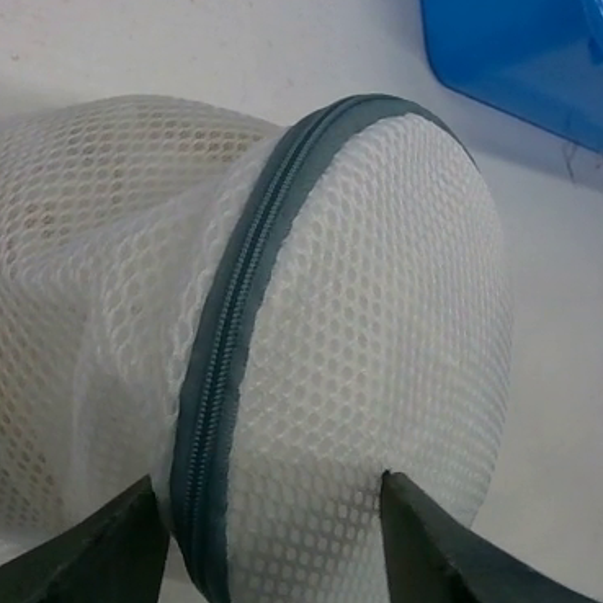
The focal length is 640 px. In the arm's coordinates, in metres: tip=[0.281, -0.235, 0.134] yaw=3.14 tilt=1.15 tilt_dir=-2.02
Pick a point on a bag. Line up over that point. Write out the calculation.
Bag: at (241, 309)
Going straight down, the gripper lands at: (284, 484)
Error right in the picture ≈ -0.028 m
Error up in the picture ≈ 0.034 m
Picture right, in the arm's axes = (cos(yaw), sin(yaw)) = (cos(3.14), sin(3.14)) = (-1.000, 0.002)
Picture up, in the arm's axes = (-sin(yaw), cos(yaw)) = (-0.002, -1.000)
Move = error right * picture right + error up * picture up = -0.028 * (-1.000, 0.002) + 0.034 * (-0.002, -1.000) = (0.028, -0.034) m
Goal = tip + move = (0.281, -0.235) + (0.028, -0.034) = (0.309, -0.269) m
Distance to move = sqrt(0.028^2 + (-0.034)^2) = 0.044 m
Lined up already (within 0.02 m)? 0.044 >= 0.02, so no
